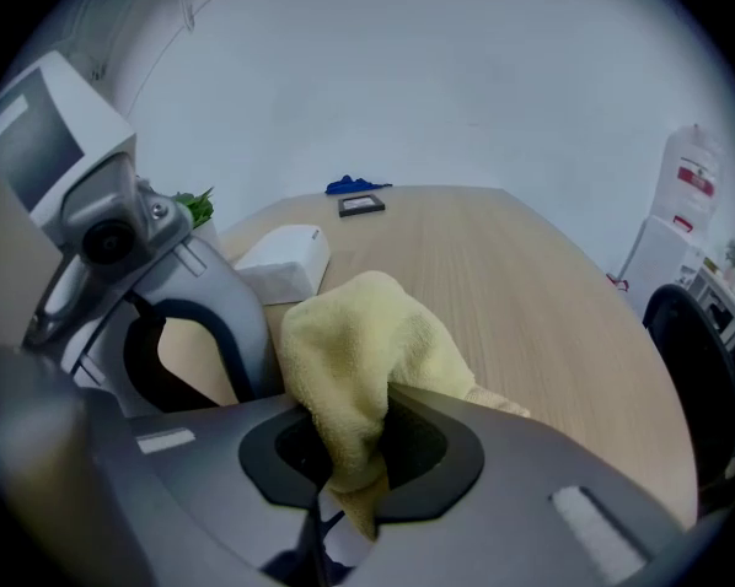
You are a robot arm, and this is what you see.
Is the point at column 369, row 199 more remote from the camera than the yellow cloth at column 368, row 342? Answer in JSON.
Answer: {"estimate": true}
